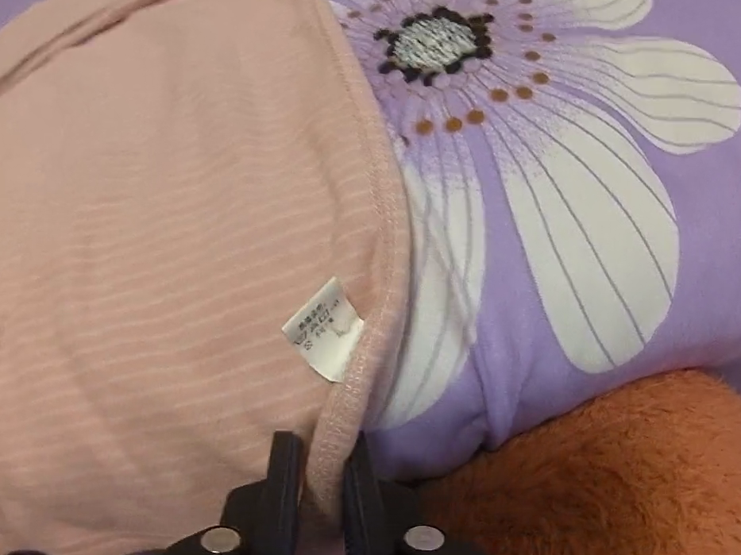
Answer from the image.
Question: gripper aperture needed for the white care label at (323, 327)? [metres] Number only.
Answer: 0.017

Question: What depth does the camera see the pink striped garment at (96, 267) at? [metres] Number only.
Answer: 0.151

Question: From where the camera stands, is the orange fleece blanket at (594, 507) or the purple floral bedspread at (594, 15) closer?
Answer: orange fleece blanket

